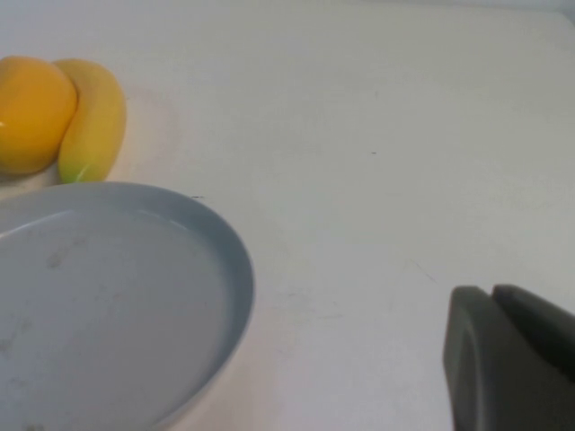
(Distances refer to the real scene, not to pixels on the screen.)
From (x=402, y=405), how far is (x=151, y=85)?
376 millimetres

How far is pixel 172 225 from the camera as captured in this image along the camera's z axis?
361 mm

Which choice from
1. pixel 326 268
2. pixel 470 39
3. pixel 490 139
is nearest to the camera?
pixel 326 268

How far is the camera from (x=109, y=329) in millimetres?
301

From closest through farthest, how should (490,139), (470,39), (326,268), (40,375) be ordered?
(40,375) < (326,268) < (490,139) < (470,39)

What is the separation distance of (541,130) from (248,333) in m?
0.353

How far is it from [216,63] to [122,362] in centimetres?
36.8

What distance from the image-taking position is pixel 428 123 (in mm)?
500

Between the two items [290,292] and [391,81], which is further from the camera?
[391,81]

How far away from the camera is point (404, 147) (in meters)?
0.467

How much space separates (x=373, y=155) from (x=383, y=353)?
0.653 ft

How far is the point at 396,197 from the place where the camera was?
1.358ft

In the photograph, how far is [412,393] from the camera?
289 mm

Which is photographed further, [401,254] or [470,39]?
[470,39]

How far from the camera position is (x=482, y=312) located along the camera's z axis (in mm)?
101

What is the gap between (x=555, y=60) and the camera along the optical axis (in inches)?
24.64

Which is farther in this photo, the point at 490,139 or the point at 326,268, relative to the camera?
the point at 490,139

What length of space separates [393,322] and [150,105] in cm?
29.9

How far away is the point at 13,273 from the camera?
328 millimetres

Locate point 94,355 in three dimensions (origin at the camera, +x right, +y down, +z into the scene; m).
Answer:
(-0.100, 0.067, 0.288)

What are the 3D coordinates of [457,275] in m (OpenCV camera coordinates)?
(0.112, 0.031, 0.357)

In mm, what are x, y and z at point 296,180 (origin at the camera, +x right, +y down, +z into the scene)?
(9, -36, 421)

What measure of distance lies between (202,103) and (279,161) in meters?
0.110
